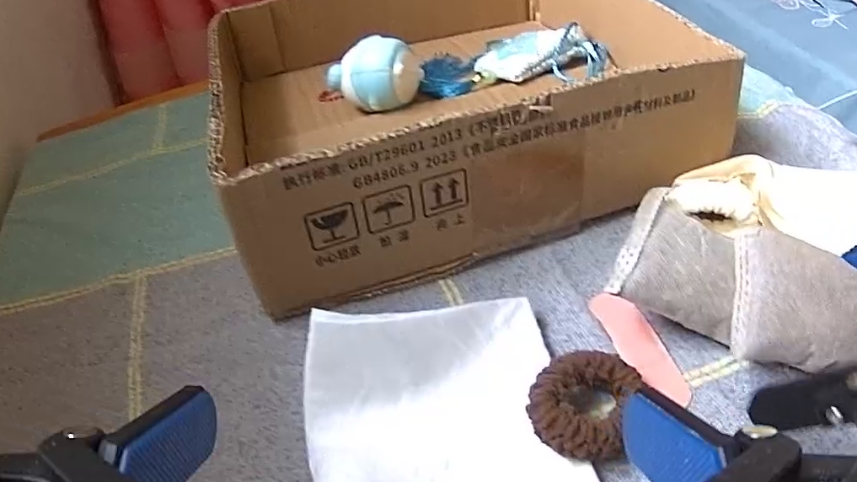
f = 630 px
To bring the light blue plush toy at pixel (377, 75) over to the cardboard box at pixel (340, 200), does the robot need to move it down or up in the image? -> down
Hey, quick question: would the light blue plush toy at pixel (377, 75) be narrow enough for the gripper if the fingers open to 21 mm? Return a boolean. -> False
